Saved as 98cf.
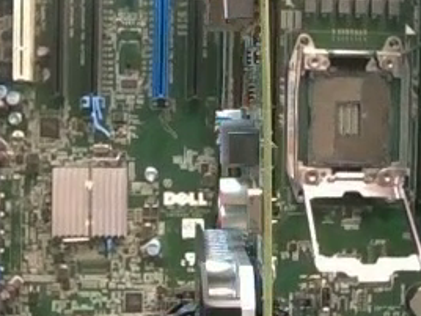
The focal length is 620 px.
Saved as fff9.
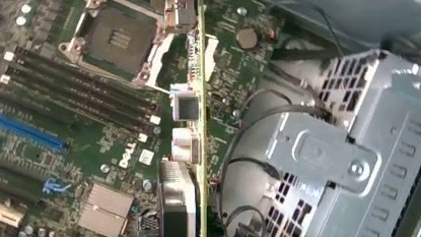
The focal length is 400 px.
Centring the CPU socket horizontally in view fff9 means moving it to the right.
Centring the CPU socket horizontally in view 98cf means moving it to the left.
